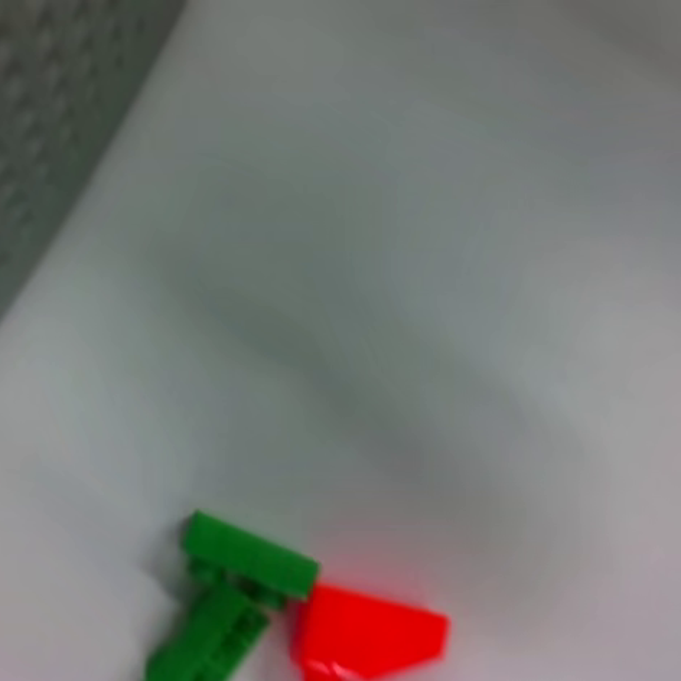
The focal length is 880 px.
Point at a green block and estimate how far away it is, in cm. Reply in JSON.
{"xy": [230, 606], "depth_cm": 20.0}
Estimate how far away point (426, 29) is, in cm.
24.7
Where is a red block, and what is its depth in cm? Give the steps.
Pixel: (371, 642)
Edges: (293, 629), (425, 664)
Size in pixels = √((425 - 293)² + (664 - 629)²) = 137 px
True size ≈ 3.0 cm
Distance = focal length · true size / size in pixels = 880 · 3.0 / 137 = 19.3 cm
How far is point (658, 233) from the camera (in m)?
0.239
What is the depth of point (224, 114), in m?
0.238
